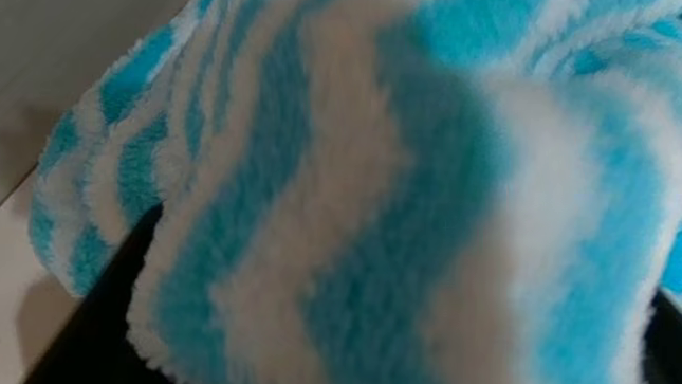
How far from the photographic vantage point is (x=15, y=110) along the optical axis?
187mm

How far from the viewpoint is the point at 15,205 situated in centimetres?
21.2

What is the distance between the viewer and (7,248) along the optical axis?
20.9 centimetres

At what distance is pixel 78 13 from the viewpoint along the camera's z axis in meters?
0.182

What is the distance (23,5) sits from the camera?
0.163 m

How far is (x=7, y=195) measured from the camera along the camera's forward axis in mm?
214

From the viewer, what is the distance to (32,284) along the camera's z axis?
20.7cm
